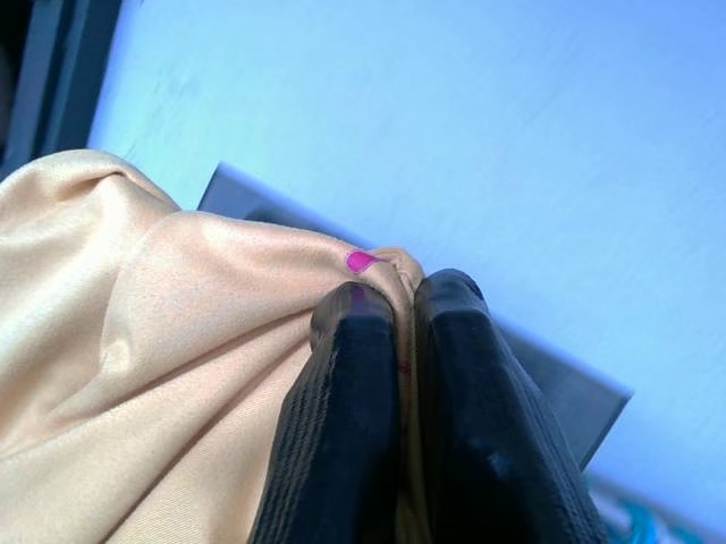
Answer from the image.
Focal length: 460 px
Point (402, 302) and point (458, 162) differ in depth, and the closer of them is point (402, 302).
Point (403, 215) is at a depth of 584 mm.
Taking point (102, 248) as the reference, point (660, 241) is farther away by 375 mm.
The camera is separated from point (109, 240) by 118 mm.
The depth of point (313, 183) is 618 mm.
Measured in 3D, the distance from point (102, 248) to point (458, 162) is 484 mm.
